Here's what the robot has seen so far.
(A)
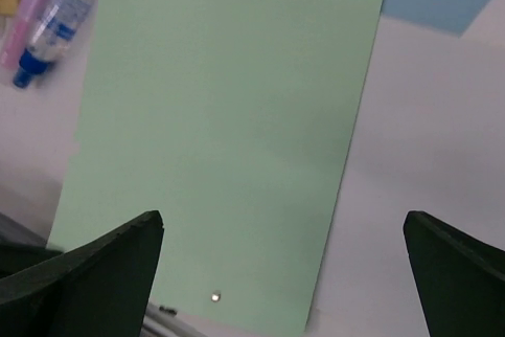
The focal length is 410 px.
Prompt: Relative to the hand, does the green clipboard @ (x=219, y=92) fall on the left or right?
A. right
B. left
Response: B.

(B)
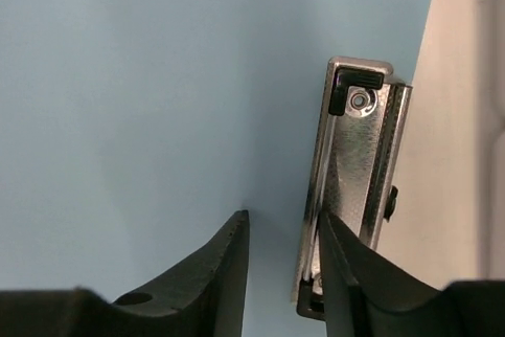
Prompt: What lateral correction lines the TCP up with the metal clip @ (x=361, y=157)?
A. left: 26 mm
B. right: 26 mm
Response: B.

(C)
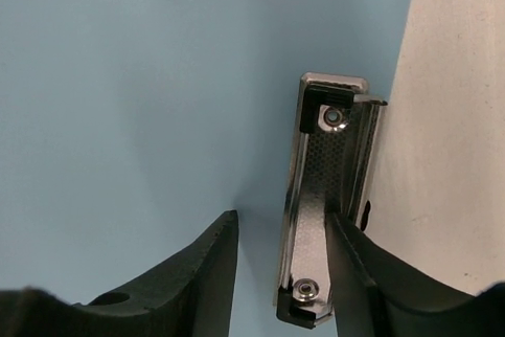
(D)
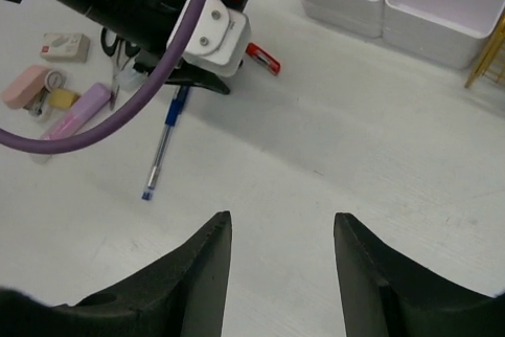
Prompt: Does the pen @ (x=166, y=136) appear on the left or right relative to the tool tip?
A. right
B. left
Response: B.

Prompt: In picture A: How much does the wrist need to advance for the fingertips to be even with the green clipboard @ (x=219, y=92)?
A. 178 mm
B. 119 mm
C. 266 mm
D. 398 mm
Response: A.

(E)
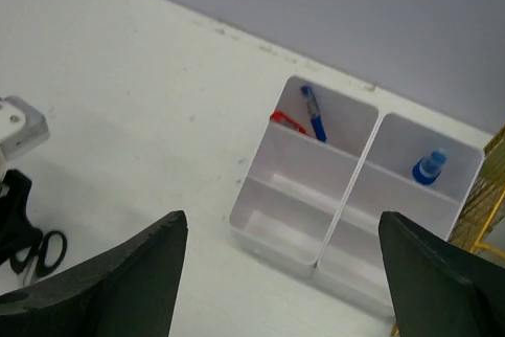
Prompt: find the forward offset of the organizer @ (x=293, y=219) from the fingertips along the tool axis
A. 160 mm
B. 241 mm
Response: A.

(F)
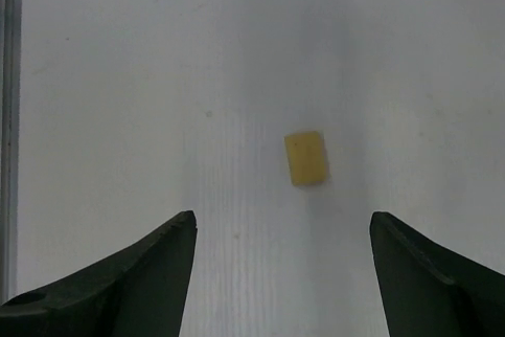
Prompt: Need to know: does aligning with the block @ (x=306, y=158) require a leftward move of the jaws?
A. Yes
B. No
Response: B.

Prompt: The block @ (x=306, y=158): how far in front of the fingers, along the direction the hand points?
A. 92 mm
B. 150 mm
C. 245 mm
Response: A.

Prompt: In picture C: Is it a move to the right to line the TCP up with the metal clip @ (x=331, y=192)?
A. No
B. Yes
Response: B.

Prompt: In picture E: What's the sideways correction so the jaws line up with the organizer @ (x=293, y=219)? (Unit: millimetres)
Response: right: 9 mm

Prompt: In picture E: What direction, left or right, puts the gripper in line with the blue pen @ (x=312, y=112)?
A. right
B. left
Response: A.

